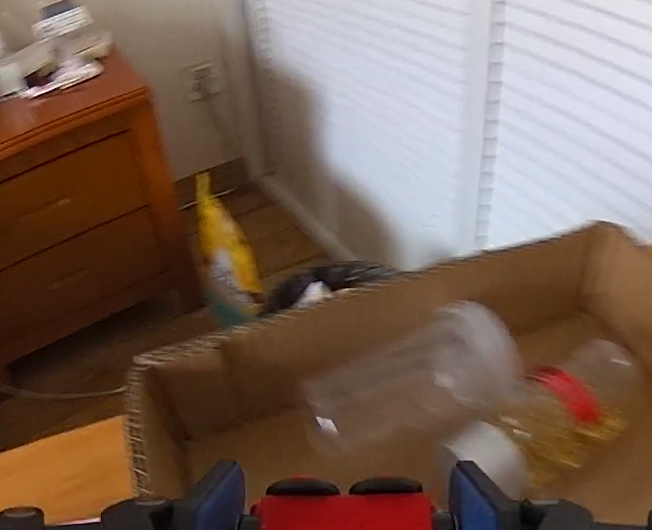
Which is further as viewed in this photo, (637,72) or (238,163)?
(238,163)

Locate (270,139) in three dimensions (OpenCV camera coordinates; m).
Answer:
(-0.141, -0.317, 1.459)

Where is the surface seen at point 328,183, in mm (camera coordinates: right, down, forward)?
(5, -175, 1265)

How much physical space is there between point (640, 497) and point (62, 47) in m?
1.117

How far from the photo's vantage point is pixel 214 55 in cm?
131.6

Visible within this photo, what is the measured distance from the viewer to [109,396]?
997 mm

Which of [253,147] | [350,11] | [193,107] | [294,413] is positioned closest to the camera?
[294,413]

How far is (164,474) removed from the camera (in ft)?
0.720

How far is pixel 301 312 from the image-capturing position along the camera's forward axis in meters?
0.255

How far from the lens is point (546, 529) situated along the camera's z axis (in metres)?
0.083

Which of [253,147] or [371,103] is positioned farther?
[253,147]

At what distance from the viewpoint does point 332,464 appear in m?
0.259

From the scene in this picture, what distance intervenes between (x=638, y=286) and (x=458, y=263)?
99 mm

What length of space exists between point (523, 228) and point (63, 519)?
24.21 inches

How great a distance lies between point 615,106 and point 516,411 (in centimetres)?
41.3

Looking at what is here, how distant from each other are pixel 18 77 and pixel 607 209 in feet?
3.199

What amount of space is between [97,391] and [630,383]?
97.0 centimetres

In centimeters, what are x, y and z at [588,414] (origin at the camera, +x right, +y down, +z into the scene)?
(10.7, 5.9, 21.8)

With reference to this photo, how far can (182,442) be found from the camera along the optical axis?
0.885 ft

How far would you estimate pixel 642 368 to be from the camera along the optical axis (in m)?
0.280

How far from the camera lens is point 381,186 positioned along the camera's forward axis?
1066mm

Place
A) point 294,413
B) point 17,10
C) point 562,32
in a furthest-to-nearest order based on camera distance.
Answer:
point 17,10
point 562,32
point 294,413

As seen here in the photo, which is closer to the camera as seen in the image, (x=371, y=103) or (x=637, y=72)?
(x=637, y=72)
